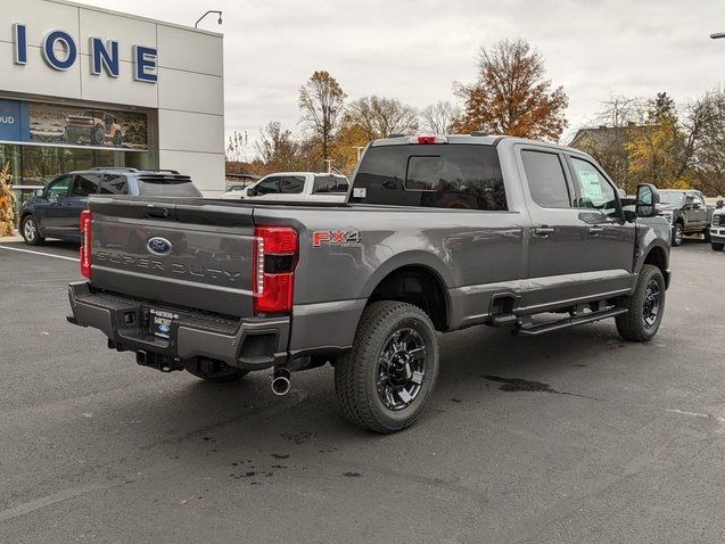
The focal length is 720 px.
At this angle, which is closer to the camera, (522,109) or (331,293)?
(331,293)

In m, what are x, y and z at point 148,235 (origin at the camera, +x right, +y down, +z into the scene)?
(-1.33, -0.23, 4.49)

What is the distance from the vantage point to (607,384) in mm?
5994

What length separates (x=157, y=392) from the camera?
18.2 ft

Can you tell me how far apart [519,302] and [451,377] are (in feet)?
3.07

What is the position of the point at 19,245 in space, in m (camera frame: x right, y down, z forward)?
(-8.03, -0.63, 16.88)

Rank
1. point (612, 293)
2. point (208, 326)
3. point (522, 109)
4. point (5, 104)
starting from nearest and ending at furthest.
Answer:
point (208, 326)
point (612, 293)
point (5, 104)
point (522, 109)

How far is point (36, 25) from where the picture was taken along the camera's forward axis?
775 inches

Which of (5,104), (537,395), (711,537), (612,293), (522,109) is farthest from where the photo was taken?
(522,109)

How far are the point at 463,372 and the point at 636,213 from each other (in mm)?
2602

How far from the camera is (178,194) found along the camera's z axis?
46.5ft

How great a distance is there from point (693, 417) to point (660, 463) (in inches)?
42.0

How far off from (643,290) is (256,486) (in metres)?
5.12

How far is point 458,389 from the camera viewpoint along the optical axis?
5.77 m

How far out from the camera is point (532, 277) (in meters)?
5.82

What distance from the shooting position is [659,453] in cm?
439

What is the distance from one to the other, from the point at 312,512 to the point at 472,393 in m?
2.41

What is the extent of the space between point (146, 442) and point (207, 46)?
2152cm

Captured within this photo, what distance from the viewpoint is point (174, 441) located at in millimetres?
4532

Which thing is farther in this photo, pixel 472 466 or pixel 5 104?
pixel 5 104

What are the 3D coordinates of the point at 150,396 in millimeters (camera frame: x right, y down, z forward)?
(-1595, 939, 5427)

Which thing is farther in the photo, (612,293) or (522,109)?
(522,109)

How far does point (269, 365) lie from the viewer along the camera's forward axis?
3.95 meters
